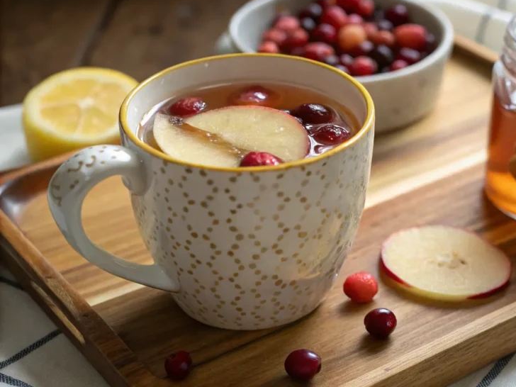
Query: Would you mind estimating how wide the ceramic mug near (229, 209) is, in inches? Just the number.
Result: 4.5
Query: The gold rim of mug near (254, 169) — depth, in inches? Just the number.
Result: 16.4
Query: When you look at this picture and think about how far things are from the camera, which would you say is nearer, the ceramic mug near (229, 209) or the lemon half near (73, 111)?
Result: ceramic mug
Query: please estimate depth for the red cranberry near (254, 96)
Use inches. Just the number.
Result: 18.9
